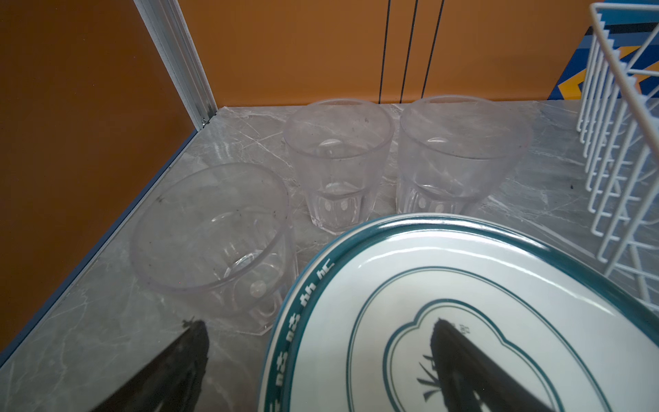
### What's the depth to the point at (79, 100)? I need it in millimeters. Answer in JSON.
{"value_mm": 260}

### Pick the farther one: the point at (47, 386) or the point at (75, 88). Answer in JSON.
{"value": "point at (75, 88)"}

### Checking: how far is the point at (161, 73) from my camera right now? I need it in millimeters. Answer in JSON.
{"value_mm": 371}

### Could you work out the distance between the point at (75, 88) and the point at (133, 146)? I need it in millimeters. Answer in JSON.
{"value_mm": 82}

